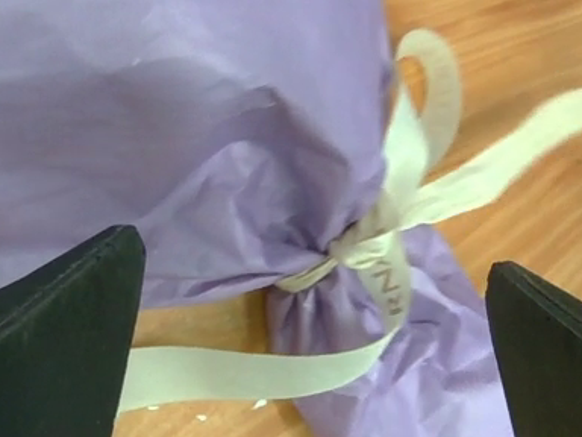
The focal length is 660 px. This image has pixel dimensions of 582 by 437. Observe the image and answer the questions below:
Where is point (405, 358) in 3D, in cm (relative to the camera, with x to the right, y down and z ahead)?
(4.9, 5.9, 28.0)

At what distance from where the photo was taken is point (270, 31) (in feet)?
0.613

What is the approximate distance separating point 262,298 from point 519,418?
0.167m

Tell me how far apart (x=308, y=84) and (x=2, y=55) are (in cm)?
8.4

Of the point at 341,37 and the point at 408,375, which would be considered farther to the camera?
the point at 408,375

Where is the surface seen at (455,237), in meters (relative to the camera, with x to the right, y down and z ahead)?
(0.087, 0.010, 0.344)

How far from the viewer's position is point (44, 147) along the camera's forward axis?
180 millimetres

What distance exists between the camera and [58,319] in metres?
0.107

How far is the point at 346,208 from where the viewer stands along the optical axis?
0.232m

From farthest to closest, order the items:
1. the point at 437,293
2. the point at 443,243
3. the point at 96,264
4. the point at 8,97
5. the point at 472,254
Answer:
the point at 472,254, the point at 443,243, the point at 437,293, the point at 8,97, the point at 96,264

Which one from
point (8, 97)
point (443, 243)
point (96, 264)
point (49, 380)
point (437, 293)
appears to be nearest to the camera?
point (49, 380)

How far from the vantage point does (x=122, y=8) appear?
163 mm

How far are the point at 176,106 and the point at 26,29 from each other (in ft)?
0.139

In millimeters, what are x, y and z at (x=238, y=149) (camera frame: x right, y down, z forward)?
(-17, -23, 220)

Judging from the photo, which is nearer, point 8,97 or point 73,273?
point 73,273

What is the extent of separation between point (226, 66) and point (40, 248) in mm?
88

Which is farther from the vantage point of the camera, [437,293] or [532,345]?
[437,293]

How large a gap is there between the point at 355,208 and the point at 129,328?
11.2 centimetres

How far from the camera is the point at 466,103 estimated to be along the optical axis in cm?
35.6

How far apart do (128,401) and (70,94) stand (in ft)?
0.429

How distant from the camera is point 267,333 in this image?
0.285m

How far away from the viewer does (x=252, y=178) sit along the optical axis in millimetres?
226

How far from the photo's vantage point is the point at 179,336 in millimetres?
266
